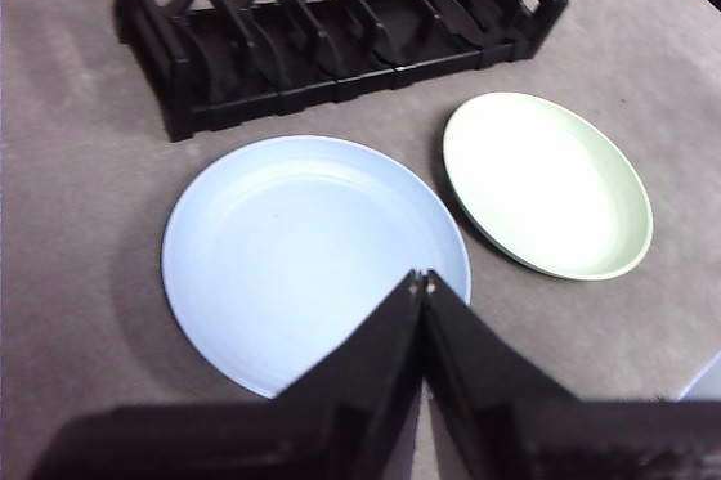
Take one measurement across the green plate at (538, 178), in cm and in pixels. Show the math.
Real size ≈ 19.9 cm
Edge pixels: (464, 104), (629, 269)
Apparent size = √((629 - 464)² + (269 - 104)²) = 233 px
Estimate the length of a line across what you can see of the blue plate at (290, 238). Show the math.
Real size ≈ 19.4 cm
Edge pixels: (174, 312), (428, 188)
Apparent size = √((428 - 174)² + (312 - 188)²) = 283 px
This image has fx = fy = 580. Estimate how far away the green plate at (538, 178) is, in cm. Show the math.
Distance from the camera = focal length × real size / apparent size = 580 × 19.9 / 233 = 49.5 cm
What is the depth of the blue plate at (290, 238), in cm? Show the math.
Distance from the camera = focal length × real size / apparent size = 580 × 19.4 / 283 = 39.8 cm
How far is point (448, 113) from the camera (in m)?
0.546
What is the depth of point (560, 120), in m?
0.574
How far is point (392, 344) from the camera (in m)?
0.095
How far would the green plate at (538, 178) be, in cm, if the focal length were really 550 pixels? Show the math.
Distance from the camera = focal length × real size / apparent size = 550 × 19.9 / 233 = 47.0 cm
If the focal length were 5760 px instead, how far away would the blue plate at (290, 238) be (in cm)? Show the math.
Distance from the camera = focal length × real size / apparent size = 5760 × 19.4 / 283 = 394.9 cm
